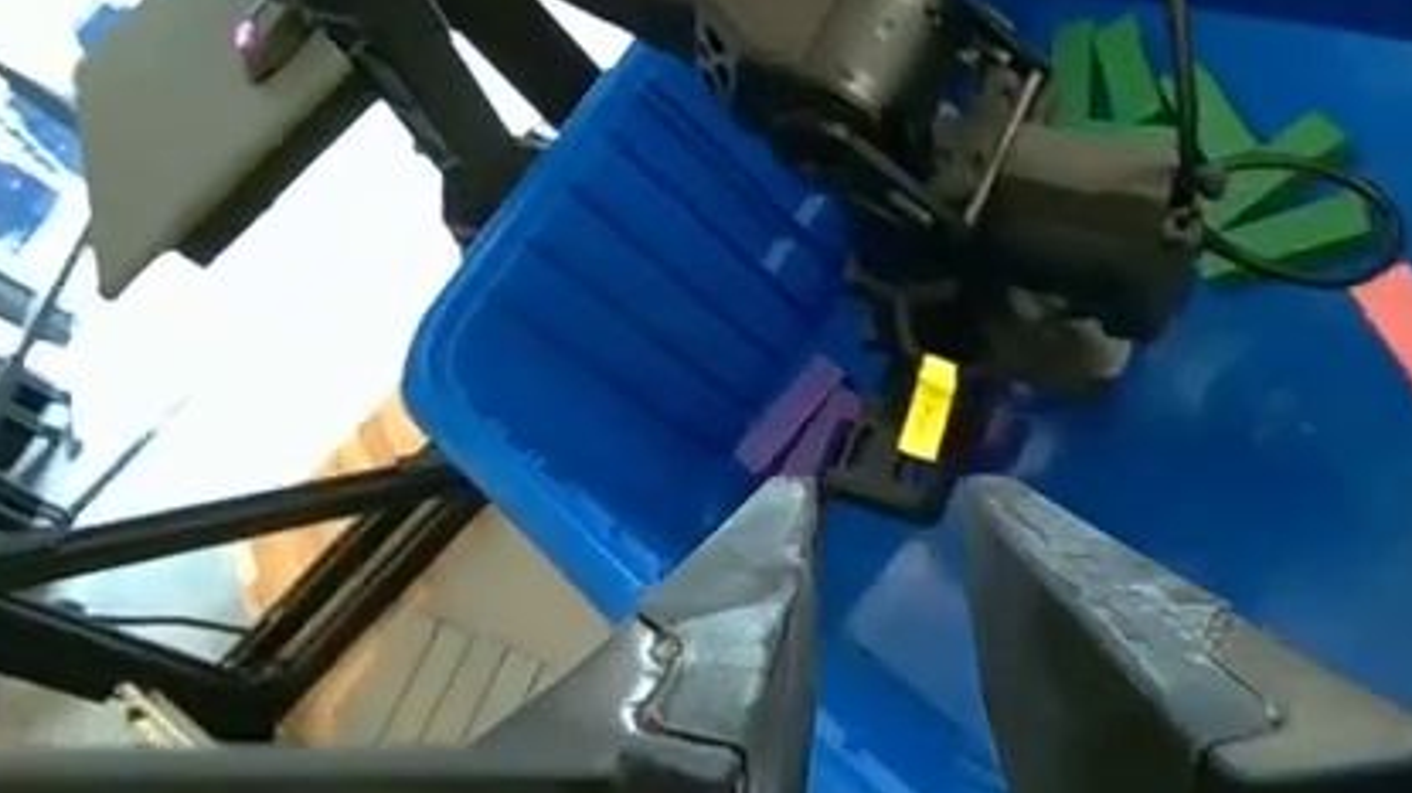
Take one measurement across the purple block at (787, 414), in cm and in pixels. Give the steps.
Actual size ≈ 7.4 cm
Edge pixels: (745, 467), (831, 362)
Size in pixels = √((831 − 745)² + (467 − 362)²) = 136 px
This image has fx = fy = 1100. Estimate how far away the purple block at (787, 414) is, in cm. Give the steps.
Depth = focal length × actual size ÷ size in pixels = 1100 × 7.4 ÷ 136 = 59.9 cm
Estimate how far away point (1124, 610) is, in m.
0.07
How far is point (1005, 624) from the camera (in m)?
0.09
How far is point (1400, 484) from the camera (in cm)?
43.2
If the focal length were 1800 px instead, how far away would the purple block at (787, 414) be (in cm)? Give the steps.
Depth = focal length × actual size ÷ size in pixels = 1800 × 7.4 ÷ 136 = 97.9 cm
